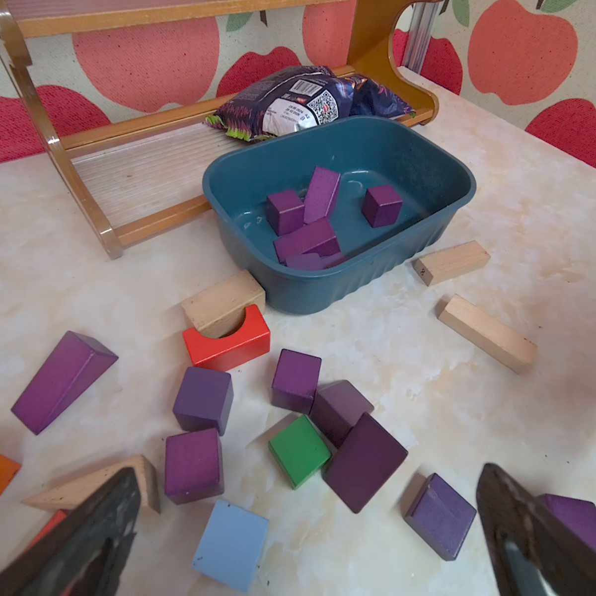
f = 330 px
> Rotate this image 180 degrees: would the red arch block seen at (227, 342) then appear higher than the light-blue block seen at (229, 543)?
No.
> In a y-up frame laid over the photo, is the y component of the offset vector from the light-blue block seen at (229, 543) toward the red arch block seen at (227, 342) negative or positive?
Positive.
